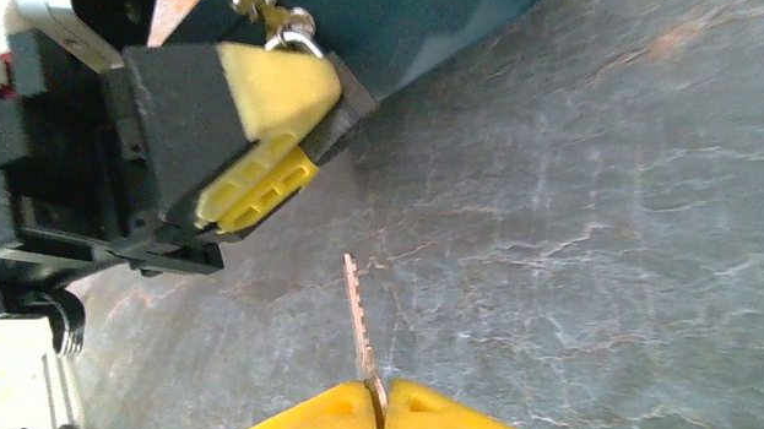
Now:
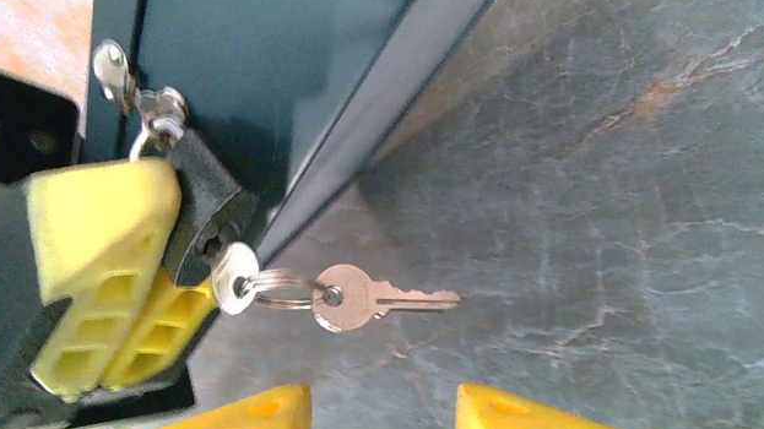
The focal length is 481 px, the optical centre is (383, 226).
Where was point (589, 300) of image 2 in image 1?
[578, 217]
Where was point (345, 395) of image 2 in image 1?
[317, 303]
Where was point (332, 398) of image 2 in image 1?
[303, 307]
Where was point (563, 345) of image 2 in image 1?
[546, 256]
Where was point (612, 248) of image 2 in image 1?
[609, 170]
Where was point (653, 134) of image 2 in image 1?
[665, 70]
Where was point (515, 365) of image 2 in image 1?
[496, 275]
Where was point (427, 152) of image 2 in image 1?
[438, 80]
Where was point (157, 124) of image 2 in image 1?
moved
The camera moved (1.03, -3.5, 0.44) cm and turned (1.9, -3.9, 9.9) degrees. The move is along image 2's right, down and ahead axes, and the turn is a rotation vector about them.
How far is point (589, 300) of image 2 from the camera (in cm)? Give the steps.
Match in image 1: (578, 217)
Lens distortion: small
With the camera's turn undone = (578, 217) rotated by (-1.9, 3.9, -9.9) degrees = (614, 196)
Parallax in y = 196 − 300 = -104 px
Pixels from centre = 196 − 226 = -30 px
Depth = (focal length × move down − pixels from centre × move ahead) ÷ parallax = (481 × (-3.5) − (-30) × 0.44) ÷ (-104) = (-1683.5 − (-13.2)) ÷ (-104) = -1670.3 ÷ (-104) = 16.1 cm
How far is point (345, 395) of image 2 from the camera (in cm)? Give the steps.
Match in image 1: (317, 303)
Lens distortion: small
With the camera's turn undone = (317, 303) rotated by (-1.9, 3.9, -9.9) degrees = (365, 326)
Parallax in y = 326 − 395 = -69 px
Pixels from centre = 326 − 226 = 100 px
Depth = (focal length × move down − pixels from centre × move ahead) ÷ parallax = (481 × (-3.5) − 100 × 0.44) ÷ (-69) = (-1683.5 − 44) ÷ (-69) = -1727.5 ÷ (-69) = 25.0 cm
